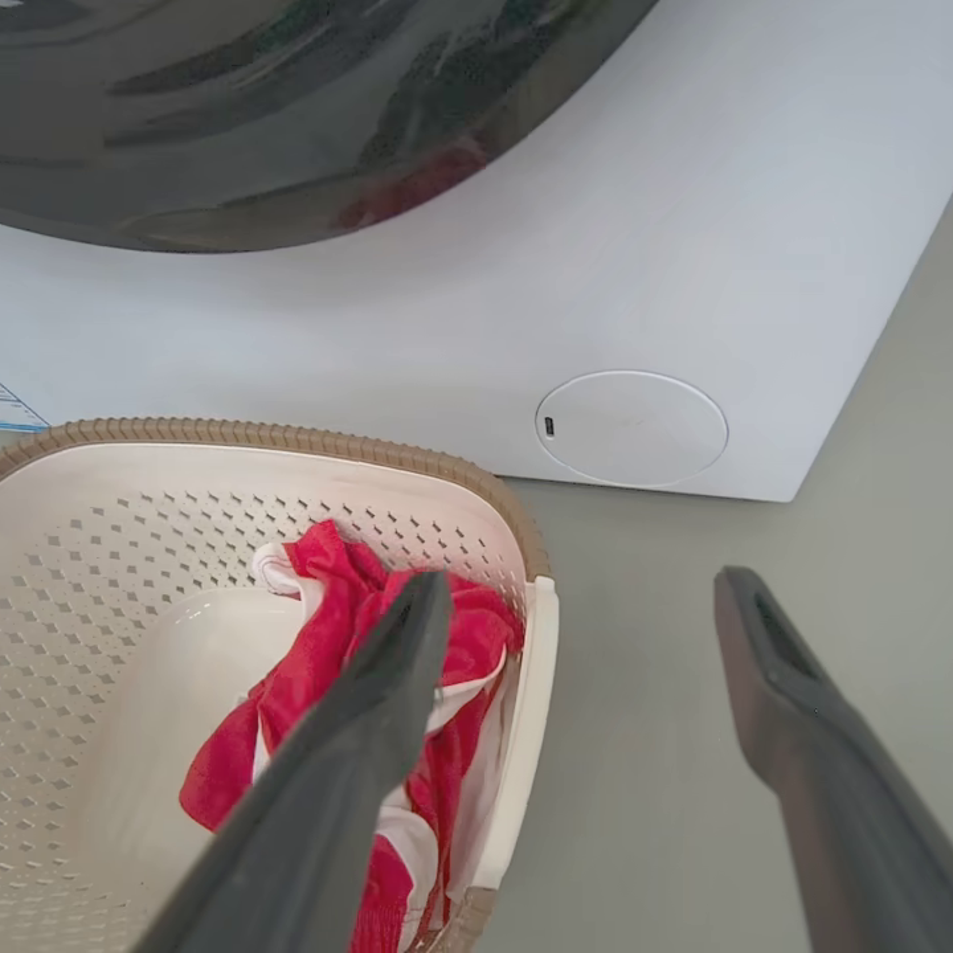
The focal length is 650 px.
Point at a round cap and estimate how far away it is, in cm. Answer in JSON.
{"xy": [630, 428], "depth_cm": 35.2}
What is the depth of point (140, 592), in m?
0.383
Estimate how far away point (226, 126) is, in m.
0.203
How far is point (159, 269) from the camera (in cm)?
29.4
